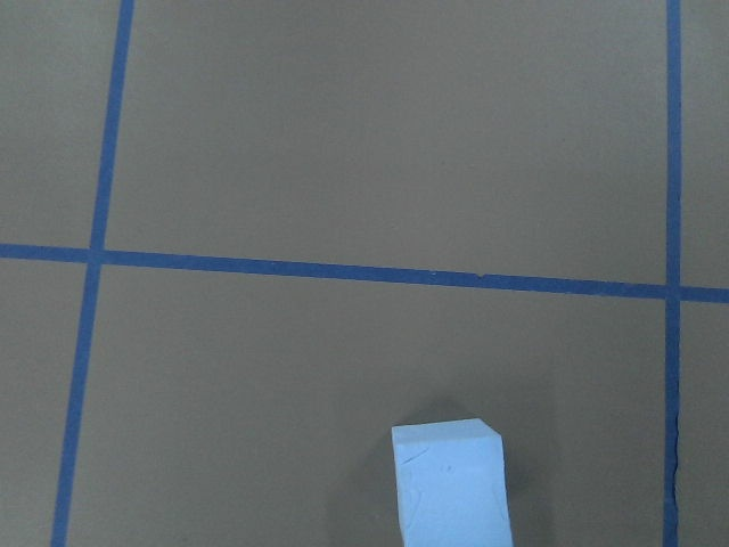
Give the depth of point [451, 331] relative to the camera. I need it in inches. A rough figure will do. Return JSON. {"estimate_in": 14}
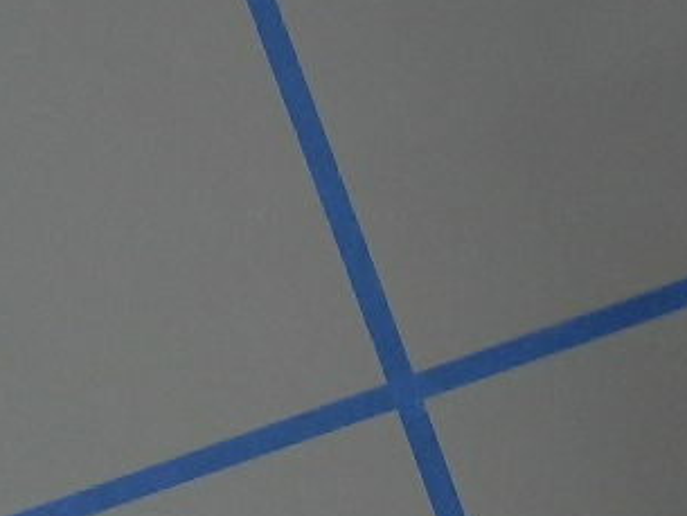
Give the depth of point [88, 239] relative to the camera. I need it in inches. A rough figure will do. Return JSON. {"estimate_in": 15}
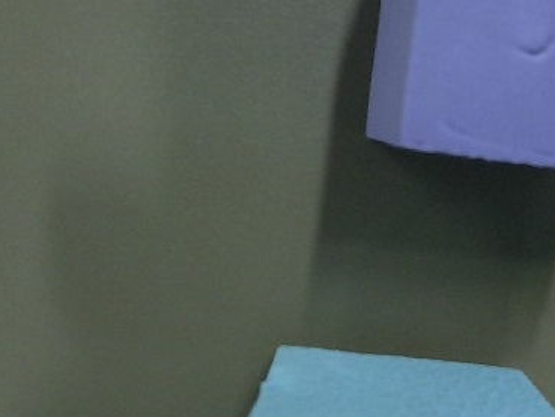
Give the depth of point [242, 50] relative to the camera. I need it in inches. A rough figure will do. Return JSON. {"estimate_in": 7}
